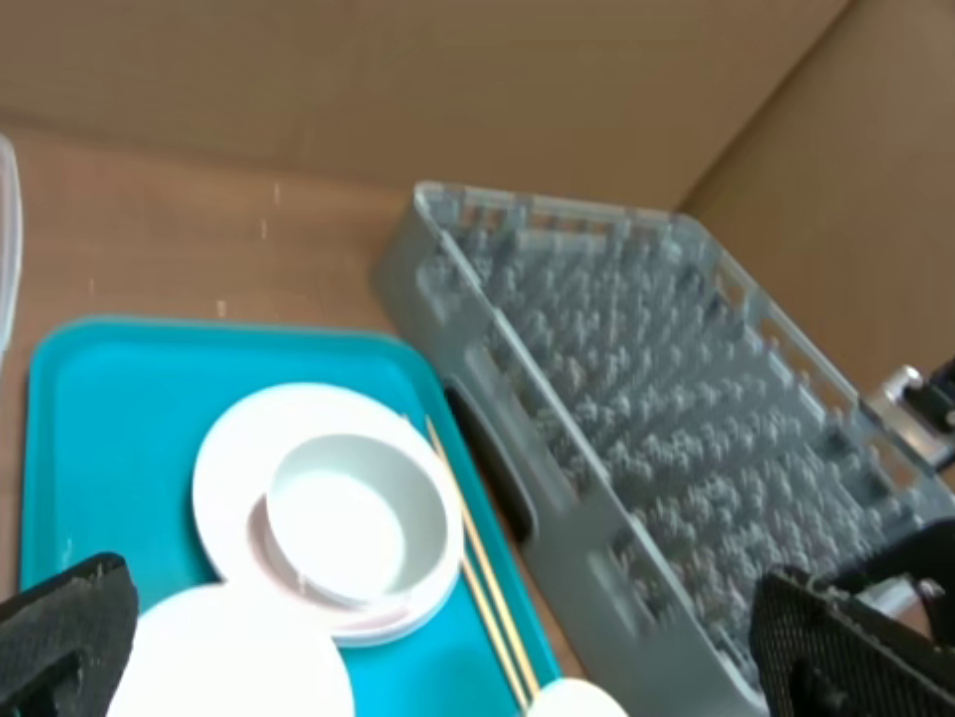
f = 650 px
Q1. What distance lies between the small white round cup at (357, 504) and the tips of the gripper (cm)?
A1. roughly 36.5 cm

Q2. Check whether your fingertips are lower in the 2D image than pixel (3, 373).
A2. yep

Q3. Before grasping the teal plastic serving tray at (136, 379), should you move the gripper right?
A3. nope

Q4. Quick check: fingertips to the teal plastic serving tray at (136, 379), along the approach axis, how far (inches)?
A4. roughly 12.6 in

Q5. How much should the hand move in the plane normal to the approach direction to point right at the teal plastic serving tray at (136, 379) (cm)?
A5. 21.4 cm left / 13.5 cm down

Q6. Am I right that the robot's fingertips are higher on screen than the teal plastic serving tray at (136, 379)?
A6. nope

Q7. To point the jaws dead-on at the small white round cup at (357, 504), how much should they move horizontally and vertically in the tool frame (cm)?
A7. 6.2 cm left / 21.5 cm down

